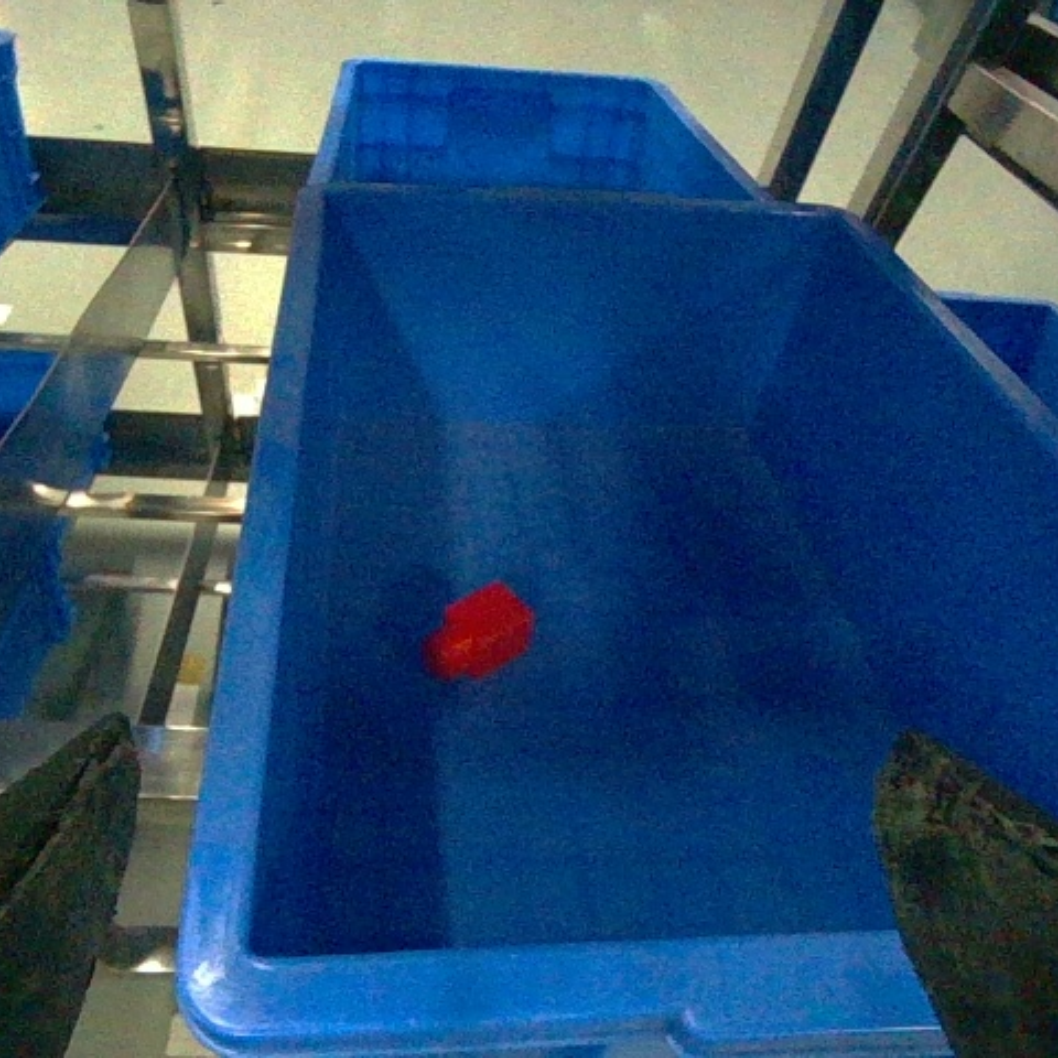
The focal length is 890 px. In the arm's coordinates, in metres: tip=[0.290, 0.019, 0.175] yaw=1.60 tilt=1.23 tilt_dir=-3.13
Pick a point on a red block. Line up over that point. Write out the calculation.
Red block: pixel (479, 631)
Where the gripper would land: (437, 1010)
Offset right in the image ≈ 0.031 m
Offset up in the image ≈ 0.218 m
Image right, in the arm's axes = (cos(yaw), sin(yaw)) = (cos(1.60), sin(1.60)) = (-0.029, 1.000)
Image up, in the arm's axes = (-sin(yaw), cos(yaw)) = (-1.000, -0.029)
Move = offset right · image right + offset up · image up = 0.031 · (-0.029, 1.000) + 0.218 · (-1.000, -0.029) = (-0.219, 0.025) m
Goal = tip + move = (0.290, 0.019) + (-0.219, 0.025) = (0.071, 0.044) m
Distance to move = √((-0.219)² + 0.025²) = 0.220 m
Lined up before the move (within 0.02 m)? 0.220 ≥ 0.02, so no
